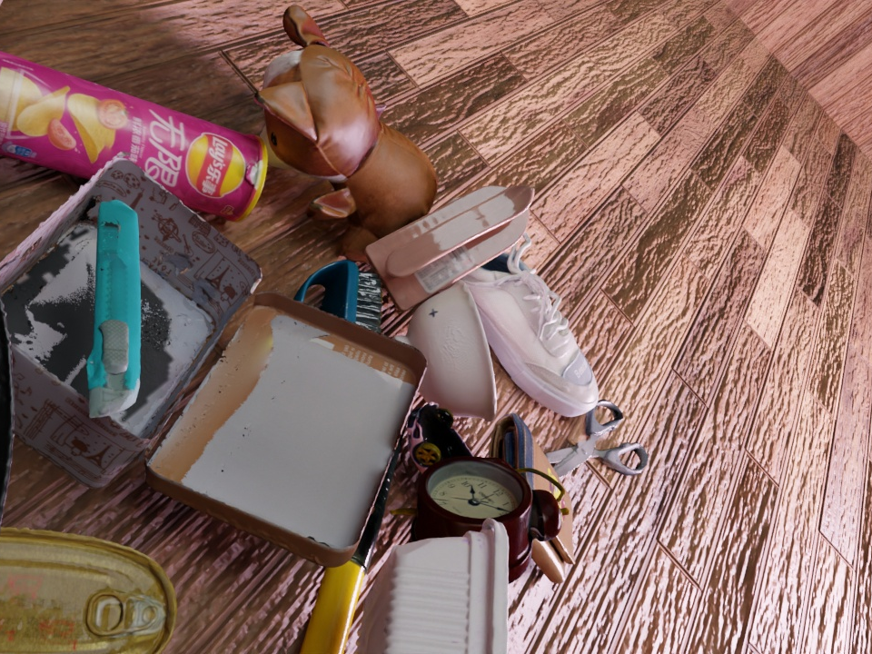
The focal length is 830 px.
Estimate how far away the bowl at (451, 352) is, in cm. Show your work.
Opposite edges: (434, 295), (490, 421)
Real span across the line of sight ≈ 11.2 cm
Span in pixels = √((490 − 434)² + (421 − 295)²) = 138 px
Depth = focal length × real span ÷ span in pixels = 830 × 11.2 ÷ 138 = 67.4 cm
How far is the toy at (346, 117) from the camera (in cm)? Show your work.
Opposite edges: (282, 17), (427, 213)
Real span across the line of sight ≈ 20.5 cm
Span in pixels = √((427 − 282)² + (213 − 17)²) = 244 px
Depth = focal length × real span ÷ span in pixels = 830 × 20.5 ÷ 244 = 69.7 cm
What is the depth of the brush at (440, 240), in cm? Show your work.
Opposite edges: (383, 283), (533, 191)
Real span across the line of sight ≈ 14.8 cm
Span in pixels = √((533 − 383)² + (283 − 191)²) = 176 px
Depth = focal length × real span ÷ span in pixels = 830 × 14.8 ÷ 176 = 69.8 cm
